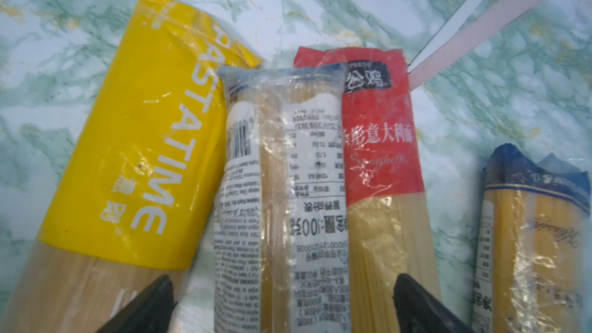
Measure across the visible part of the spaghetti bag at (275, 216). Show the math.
True span ≈ 6.7 cm
Edges: (218, 218), (346, 215)
Span in pixels = √((346 − 218)² + (218 − 215)²) = 128 px
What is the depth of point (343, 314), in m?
0.107
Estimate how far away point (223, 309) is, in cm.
11.1
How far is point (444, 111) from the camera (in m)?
0.195
